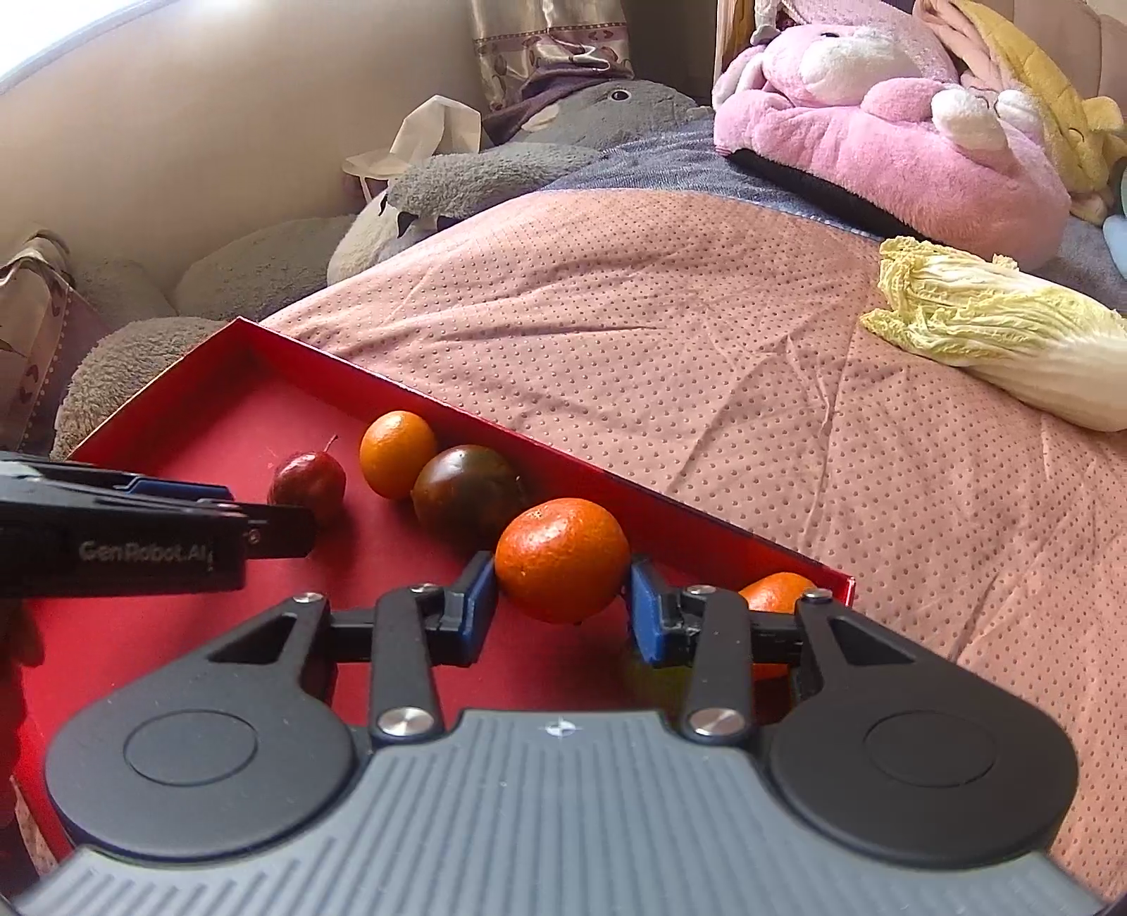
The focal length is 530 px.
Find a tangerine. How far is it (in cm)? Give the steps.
Location: (561, 558)
Edges: (541, 621), (581, 498)
Span in the image = √((581 - 541)² + (621 - 498)²) = 129 px
Physical span ≈ 3.4 cm
Distance from the camera = focal length × physical span / span in the image = 530 × 3.4 / 129 = 14.0 cm
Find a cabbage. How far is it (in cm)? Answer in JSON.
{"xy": [1007, 330], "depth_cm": 21.4}
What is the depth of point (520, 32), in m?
1.093
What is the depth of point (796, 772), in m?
0.045
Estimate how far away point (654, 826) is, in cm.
4.0
